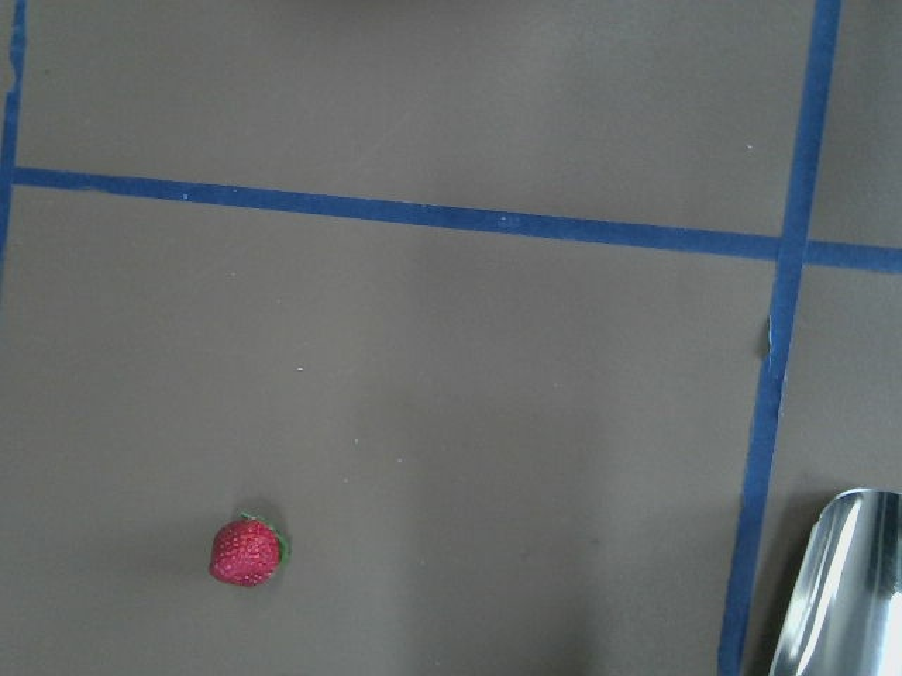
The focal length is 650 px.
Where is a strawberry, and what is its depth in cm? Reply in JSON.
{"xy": [248, 552], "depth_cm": 30.1}
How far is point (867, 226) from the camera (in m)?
0.26
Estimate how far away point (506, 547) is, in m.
0.30
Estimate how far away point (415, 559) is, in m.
0.31
